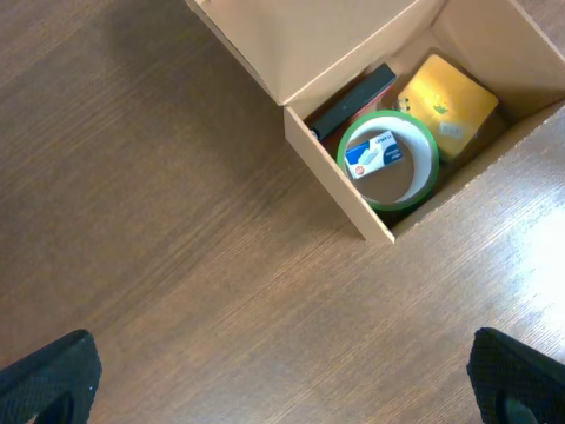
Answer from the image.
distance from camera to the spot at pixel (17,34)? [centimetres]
40.5 centimetres.

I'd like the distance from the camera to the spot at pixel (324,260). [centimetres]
38.3 centimetres.

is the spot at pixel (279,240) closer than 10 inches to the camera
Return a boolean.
False

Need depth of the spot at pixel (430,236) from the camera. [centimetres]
38.0 centimetres.

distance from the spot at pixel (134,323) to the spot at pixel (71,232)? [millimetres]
113 millimetres.

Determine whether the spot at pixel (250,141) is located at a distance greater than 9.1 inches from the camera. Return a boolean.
True

